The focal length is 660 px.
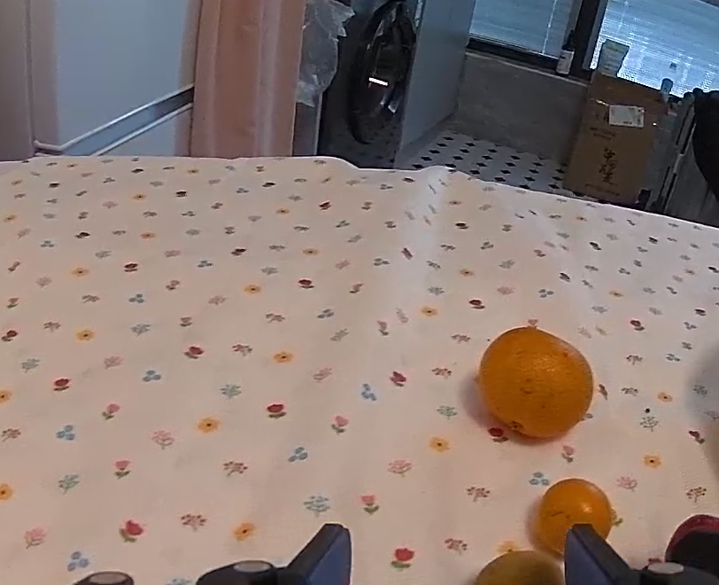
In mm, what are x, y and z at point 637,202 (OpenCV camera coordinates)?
(1035, -363, 2335)

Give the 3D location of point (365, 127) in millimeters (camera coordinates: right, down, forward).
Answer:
(8, -472, 1851)

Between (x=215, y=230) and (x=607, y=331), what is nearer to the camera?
(x=607, y=331)

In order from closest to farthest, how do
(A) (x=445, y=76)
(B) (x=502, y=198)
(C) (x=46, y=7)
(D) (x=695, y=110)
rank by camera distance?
(B) (x=502, y=198) < (C) (x=46, y=7) < (D) (x=695, y=110) < (A) (x=445, y=76)

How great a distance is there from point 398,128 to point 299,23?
38.84 inches

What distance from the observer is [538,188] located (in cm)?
241.6

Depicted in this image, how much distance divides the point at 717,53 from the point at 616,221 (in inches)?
98.08

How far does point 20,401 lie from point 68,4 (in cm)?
71.4

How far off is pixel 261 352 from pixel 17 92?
0.745 metres

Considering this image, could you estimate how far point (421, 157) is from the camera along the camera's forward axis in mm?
2481

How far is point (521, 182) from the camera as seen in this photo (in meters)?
2.443

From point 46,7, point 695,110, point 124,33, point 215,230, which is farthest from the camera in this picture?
point 695,110

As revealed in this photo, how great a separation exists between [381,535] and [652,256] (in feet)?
0.948

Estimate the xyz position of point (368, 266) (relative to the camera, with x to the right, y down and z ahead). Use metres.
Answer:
(0.004, -0.013, 0.320)

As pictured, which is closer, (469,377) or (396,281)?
(469,377)

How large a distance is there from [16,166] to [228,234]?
0.668 ft

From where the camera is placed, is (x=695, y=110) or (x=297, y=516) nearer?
(x=297, y=516)

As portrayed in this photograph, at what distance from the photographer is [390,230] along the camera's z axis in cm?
35.2

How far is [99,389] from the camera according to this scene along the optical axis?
0.244m

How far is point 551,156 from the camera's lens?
8.756 ft

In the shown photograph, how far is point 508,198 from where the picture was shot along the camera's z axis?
1.378 feet

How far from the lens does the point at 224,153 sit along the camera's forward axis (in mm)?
1181

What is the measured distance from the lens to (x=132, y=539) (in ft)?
0.620
